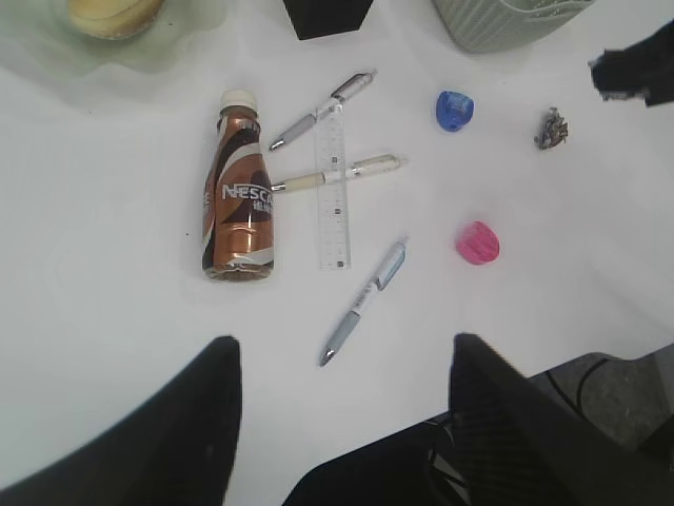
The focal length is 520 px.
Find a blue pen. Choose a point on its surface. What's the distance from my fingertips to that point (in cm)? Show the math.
Where the fingertips would meet: at (348, 372), depth ≈ 12.0 cm
Blue pen: at (394, 258), depth ≈ 48.7 cm
Forward = object depth - fingertip depth = 48.7 - 12.0 = 36.7 cm
Right of the fingertips ≈ 5.0 cm
Down from the fingertips ≈ -1.1 cm
Distance = sqrt(forward^2 + right^2 + down^2) = sqrt(36.7^2 + 5.0^2 + (-1.1)^2) = 37.1 cm
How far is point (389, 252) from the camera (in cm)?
49.4
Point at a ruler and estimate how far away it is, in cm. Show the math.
Pixel: (333, 210)
Edge pixels: (329, 107), (335, 269)
Apparent size = sqrt((335 - 329)^2 + (269 - 107)^2) = 162 px
Actual size ≈ 16.1 cm
Distance = focal length * actual size / apparent size = 520 * 16.1 / 162 = 51.7 cm
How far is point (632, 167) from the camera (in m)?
0.61
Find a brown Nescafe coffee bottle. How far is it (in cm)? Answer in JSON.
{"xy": [237, 195], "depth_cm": 41.0}
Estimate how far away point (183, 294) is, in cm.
43.2
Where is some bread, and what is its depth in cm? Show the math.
Pixel: (99, 18)
Edge pixels: (70, 19), (154, 19)
Apparent size = 154 - 70 = 84 px
Actual size ≈ 7.1 cm
Distance = focal length * actual size / apparent size = 520 * 7.1 / 84 = 44.0 cm
